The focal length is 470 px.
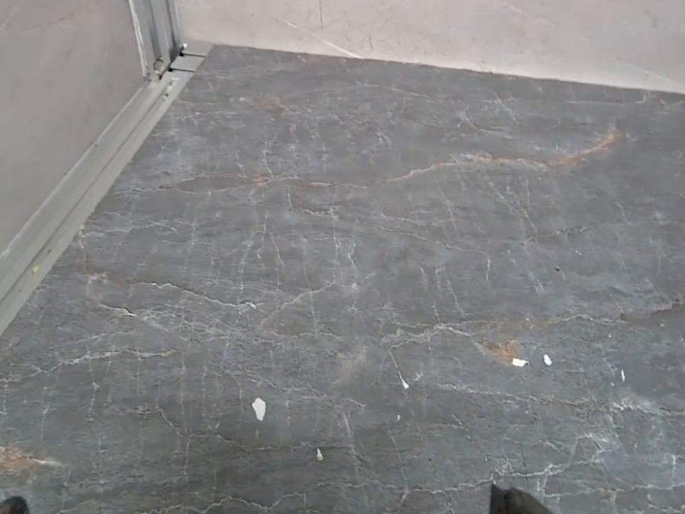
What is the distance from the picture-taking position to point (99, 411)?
208 mm

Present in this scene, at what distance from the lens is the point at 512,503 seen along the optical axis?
9.9 cm

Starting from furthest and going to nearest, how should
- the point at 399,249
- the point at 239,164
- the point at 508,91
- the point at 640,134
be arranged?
the point at 508,91 → the point at 640,134 → the point at 239,164 → the point at 399,249

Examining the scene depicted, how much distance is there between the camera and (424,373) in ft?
0.784

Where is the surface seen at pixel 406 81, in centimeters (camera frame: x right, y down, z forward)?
(5.1, -14.0, 41.5)

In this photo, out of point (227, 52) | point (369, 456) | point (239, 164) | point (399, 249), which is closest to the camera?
point (369, 456)

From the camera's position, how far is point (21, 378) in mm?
214

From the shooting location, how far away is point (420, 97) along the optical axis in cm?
40.1

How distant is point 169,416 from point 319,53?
0.375m

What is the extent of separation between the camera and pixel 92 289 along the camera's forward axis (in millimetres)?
253

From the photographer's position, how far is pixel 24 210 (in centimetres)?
33.9

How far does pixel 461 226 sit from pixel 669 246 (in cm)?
11.6

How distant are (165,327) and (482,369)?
0.164 m

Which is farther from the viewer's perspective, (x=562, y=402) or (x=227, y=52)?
(x=227, y=52)

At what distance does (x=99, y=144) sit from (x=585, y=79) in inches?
17.28

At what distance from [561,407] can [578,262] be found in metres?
0.092

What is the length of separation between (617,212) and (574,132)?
0.080 meters

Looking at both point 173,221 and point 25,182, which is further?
point 25,182

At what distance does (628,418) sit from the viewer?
235mm

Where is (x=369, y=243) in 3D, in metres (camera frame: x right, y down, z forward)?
(0.015, -0.008, 0.292)

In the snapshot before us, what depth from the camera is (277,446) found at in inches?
8.19

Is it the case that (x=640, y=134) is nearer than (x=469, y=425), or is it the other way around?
(x=469, y=425)

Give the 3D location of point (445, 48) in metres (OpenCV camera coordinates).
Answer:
(0.090, -0.179, 0.454)
